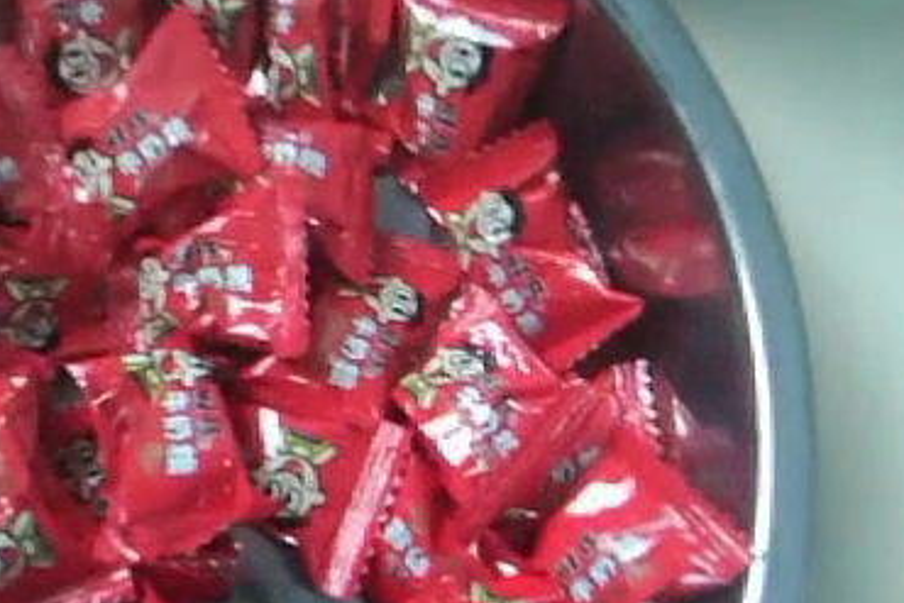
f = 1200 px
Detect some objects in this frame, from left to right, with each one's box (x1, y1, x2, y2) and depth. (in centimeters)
1. red wrapped candy: [61, 10, 264, 259]; 20.4 cm
2. red wrapped candy: [71, 349, 261, 559]; 17.8 cm
3. red wrapped candy: [237, 403, 410, 598]; 19.1 cm
4. red wrapped candy: [244, 237, 459, 422]; 20.0 cm

